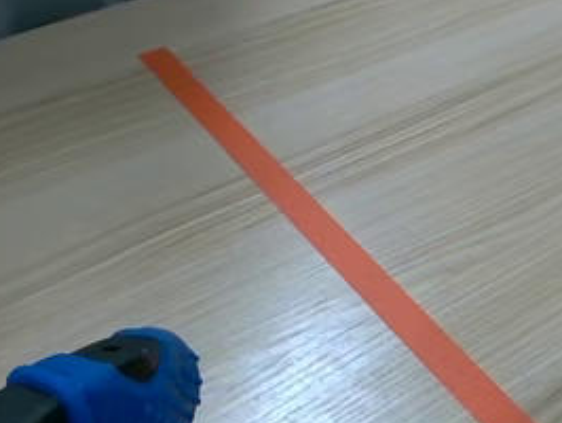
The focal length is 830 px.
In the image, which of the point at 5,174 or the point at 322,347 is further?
the point at 5,174

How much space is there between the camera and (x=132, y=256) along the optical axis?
0.41 metres

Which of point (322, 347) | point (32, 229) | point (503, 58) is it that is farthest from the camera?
point (503, 58)

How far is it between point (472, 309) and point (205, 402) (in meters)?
0.13

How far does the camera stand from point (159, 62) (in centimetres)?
51.4

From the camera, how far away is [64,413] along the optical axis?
0.10 metres

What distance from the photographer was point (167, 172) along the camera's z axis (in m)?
0.45

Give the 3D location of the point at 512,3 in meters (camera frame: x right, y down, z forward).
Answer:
(0.148, -0.132, 0.541)

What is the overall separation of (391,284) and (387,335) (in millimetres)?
29

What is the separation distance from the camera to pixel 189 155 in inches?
17.96

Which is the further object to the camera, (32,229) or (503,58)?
(503,58)

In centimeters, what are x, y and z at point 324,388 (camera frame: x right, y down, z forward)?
(1.9, 7.6, 35.0)

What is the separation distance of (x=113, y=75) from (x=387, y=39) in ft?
0.54

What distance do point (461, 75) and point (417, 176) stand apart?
90 mm

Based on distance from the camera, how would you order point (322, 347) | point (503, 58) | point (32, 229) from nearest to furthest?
point (322, 347) → point (32, 229) → point (503, 58)

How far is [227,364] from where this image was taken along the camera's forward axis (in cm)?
36.1

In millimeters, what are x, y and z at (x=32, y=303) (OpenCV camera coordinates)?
(-112, 43, 390)

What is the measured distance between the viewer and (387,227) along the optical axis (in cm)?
41.3

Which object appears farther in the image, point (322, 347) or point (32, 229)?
point (32, 229)

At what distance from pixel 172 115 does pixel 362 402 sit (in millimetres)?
211

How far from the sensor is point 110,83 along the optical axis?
0.50m

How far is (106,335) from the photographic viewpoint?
0.38 metres

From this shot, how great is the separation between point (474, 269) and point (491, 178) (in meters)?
0.06
